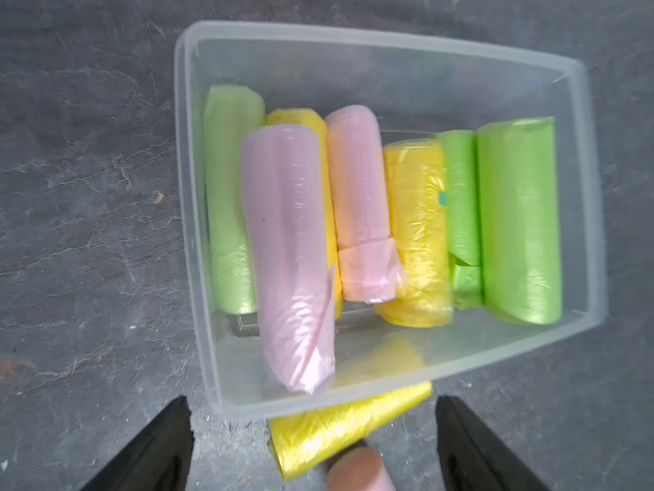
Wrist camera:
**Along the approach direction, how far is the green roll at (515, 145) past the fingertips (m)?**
0.172 metres

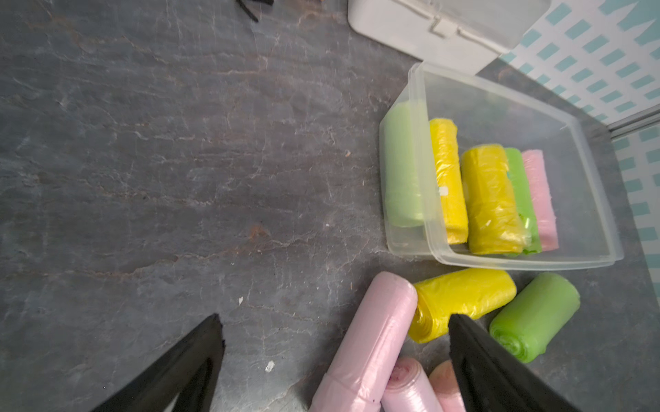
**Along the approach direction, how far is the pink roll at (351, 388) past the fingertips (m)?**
0.036 metres

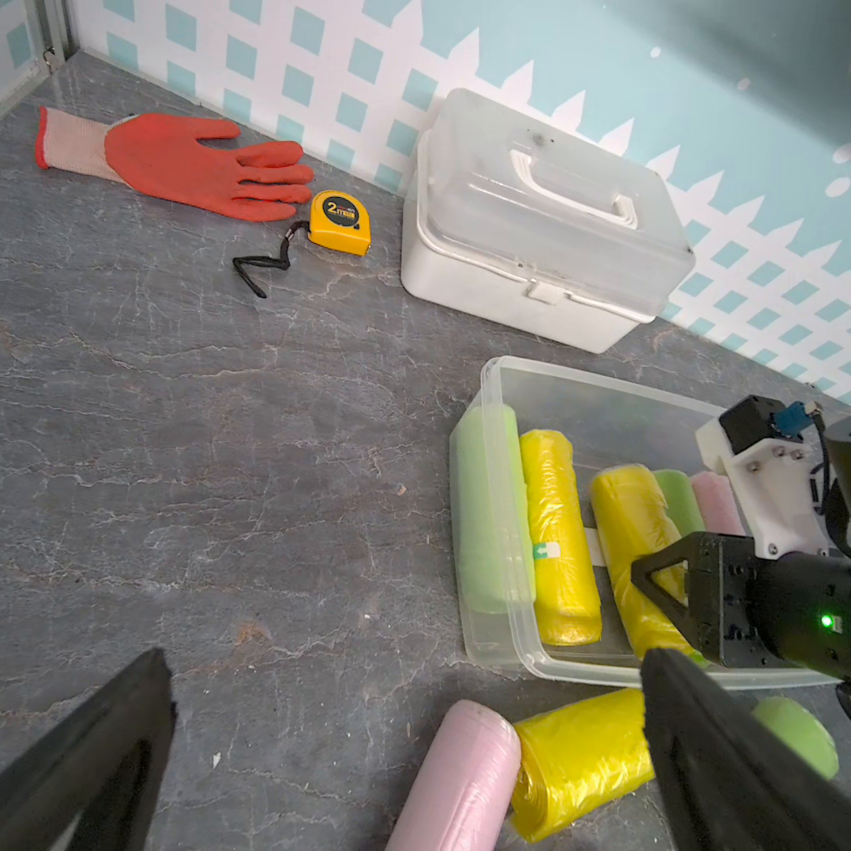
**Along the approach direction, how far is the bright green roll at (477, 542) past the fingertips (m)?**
0.183 metres

